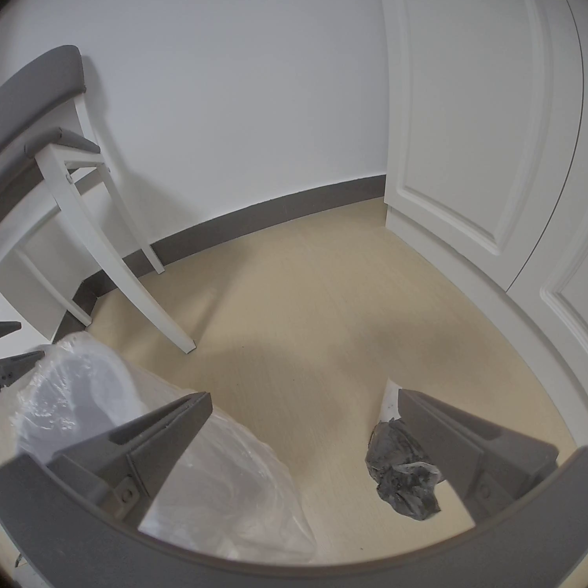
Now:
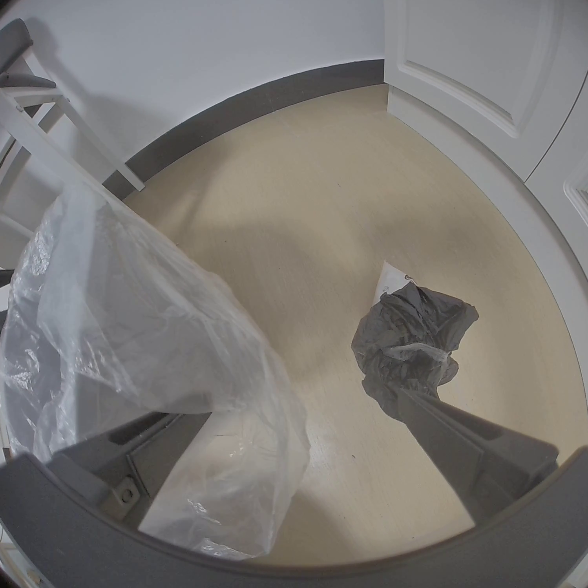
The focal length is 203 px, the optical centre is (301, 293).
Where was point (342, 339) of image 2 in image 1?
[351, 447]
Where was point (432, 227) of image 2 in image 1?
[428, 341]
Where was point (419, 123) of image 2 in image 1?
[413, 240]
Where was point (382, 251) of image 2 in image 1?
[385, 366]
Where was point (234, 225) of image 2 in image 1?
[251, 332]
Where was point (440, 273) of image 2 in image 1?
[436, 382]
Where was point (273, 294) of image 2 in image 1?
[287, 403]
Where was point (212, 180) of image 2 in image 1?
[231, 282]
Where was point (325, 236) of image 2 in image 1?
[335, 352]
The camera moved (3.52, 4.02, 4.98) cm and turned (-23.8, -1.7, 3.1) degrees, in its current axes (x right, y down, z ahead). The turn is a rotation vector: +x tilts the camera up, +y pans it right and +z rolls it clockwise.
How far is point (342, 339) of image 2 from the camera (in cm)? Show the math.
Same point in image 1: (351, 447)
Lens distortion: too large to triangulate
Depth ≈ 26.2 cm
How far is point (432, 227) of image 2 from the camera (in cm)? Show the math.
Same point in image 1: (428, 341)
Lens distortion: too large to triangulate
Depth ≈ 28.7 cm
